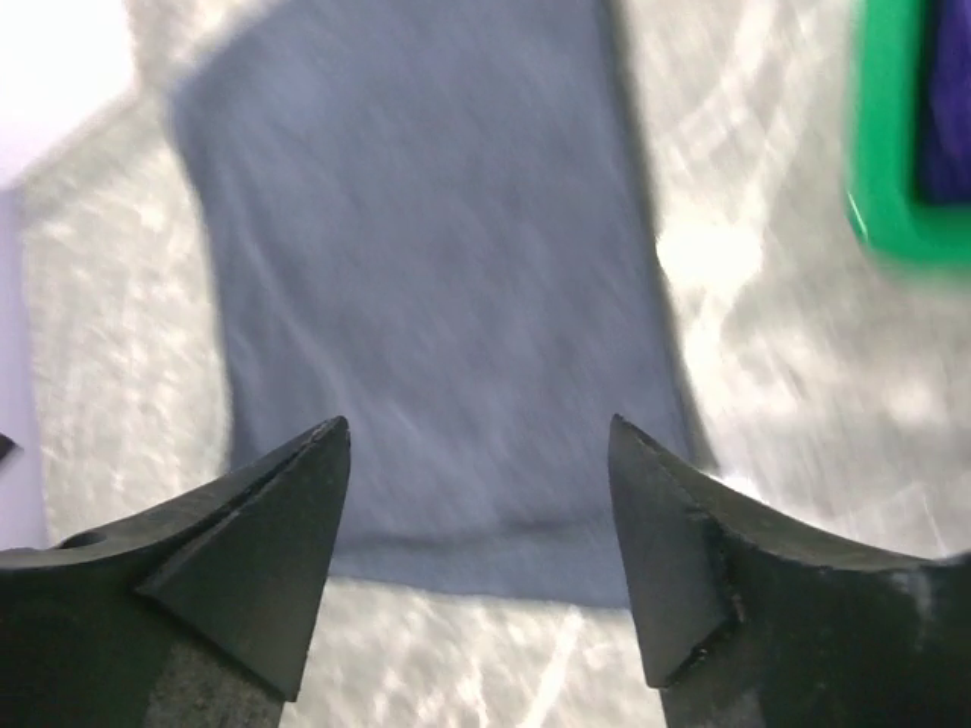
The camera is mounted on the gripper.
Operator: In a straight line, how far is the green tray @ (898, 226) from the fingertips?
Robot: About 0.109 m.
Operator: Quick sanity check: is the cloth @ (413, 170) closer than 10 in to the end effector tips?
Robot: Yes.
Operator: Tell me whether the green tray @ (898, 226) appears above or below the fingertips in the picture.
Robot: Above.
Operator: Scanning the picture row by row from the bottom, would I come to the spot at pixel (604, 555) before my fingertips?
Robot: Yes.
